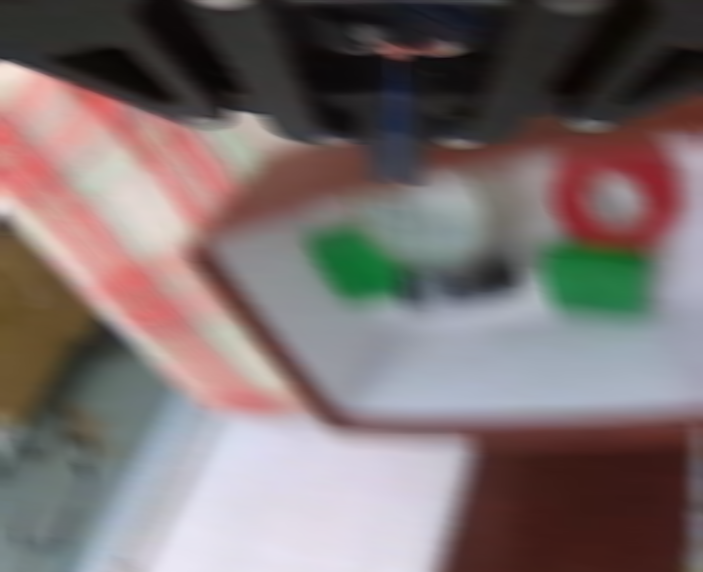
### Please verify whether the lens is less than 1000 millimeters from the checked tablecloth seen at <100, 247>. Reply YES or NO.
YES

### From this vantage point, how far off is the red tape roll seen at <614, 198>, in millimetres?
302 millimeters

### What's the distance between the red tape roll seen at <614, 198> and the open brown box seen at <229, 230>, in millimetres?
207 millimeters

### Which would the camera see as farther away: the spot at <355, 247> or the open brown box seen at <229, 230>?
The spot at <355, 247>

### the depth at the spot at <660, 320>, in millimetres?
341 millimeters

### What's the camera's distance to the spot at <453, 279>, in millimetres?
342 millimeters

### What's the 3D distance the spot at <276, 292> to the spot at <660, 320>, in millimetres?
249 millimeters

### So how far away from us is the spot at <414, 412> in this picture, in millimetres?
397 millimeters

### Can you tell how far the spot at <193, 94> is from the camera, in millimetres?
85 millimeters

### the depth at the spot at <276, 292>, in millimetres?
394 millimeters

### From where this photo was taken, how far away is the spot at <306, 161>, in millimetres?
338 millimeters

